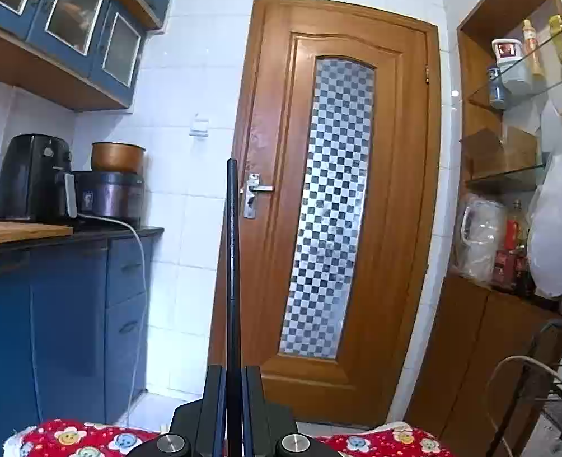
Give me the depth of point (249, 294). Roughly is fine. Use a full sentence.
Point (249, 294) has a depth from the camera of 1.4 meters.

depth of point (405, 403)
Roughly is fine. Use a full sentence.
Relative to the camera, point (405, 403) sits at a depth of 1.4 meters.

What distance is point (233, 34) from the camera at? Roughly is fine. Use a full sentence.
The camera is separated from point (233, 34) by 1.4 meters.

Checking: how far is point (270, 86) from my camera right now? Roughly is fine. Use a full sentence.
The range from the camera to point (270, 86) is 1.4 meters.

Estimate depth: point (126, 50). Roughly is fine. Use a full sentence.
Measured from the camera, point (126, 50) is 1.2 meters away.

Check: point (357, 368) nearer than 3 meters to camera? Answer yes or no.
yes

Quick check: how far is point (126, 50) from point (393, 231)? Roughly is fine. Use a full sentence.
The estimated distance from point (393, 231) to point (126, 50) is 1.4 meters.

